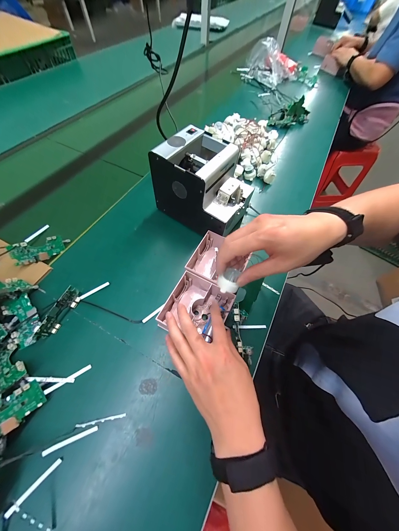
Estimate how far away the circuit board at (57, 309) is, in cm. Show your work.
Edges: (76, 289), (38, 339)
Physical span ≈ 10.7 cm
Span in pixels = √((76 − 38)² + (339 − 289)²) = 63 px
Focal length ≈ 190 px
Distance from the camera = focal length × physical span ÷ span in pixels = 190 × 10.7 ÷ 63 = 32.3 cm
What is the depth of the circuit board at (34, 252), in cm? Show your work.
Edges: (6, 252), (69, 239)
Physical span ≈ 13.0 cm
Span in pixels = √((69 − 6)² + (252 − 239)²) = 64 px
Distance from the camera = focal length × physical span ÷ span in pixels = 190 × 13.0 ÷ 64 = 38.6 cm
